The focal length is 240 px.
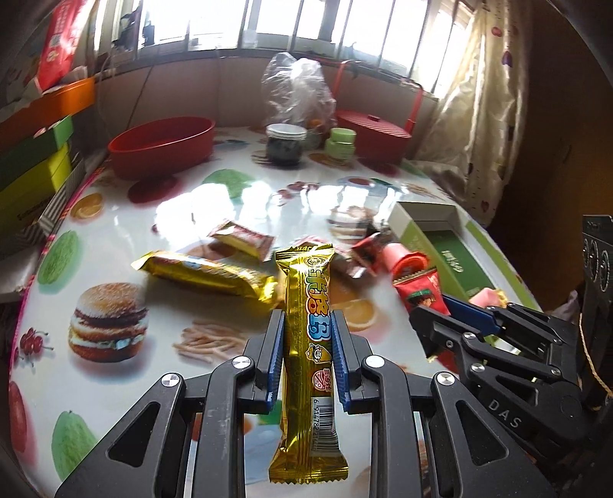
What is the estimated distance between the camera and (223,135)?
47.7cm

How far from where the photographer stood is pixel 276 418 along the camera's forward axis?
0.136 meters

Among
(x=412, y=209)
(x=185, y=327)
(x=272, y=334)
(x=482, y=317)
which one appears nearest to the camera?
(x=272, y=334)

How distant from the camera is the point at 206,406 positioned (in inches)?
2.18

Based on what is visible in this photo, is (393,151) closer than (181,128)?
No

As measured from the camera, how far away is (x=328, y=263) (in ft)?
0.430

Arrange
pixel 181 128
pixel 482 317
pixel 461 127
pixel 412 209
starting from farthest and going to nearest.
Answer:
pixel 461 127 > pixel 181 128 > pixel 412 209 > pixel 482 317

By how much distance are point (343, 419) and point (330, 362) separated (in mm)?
84

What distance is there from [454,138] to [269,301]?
0.898 meters

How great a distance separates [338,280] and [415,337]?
9.5 centimetres

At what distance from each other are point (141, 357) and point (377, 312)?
8.35 inches

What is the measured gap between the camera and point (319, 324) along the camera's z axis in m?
0.108

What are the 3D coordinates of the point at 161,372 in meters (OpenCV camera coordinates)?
(-0.108, 0.087, 0.139)

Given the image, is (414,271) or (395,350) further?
(414,271)

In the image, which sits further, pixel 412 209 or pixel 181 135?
pixel 181 135

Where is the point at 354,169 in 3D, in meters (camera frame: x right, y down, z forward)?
(0.099, -0.171, 0.430)

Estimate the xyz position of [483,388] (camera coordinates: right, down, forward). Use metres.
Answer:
(0.076, 0.056, 0.067)

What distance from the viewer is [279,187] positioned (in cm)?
33.4

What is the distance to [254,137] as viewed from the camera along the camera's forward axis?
47.9 centimetres

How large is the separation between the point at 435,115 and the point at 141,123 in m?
0.965

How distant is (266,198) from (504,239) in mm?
1014

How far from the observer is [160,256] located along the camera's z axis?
0.596 feet

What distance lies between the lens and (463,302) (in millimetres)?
140
